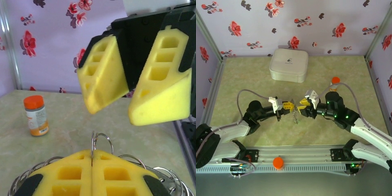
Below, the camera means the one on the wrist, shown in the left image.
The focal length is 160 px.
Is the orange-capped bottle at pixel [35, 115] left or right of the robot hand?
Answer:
left
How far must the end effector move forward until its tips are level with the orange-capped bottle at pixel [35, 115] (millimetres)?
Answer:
279
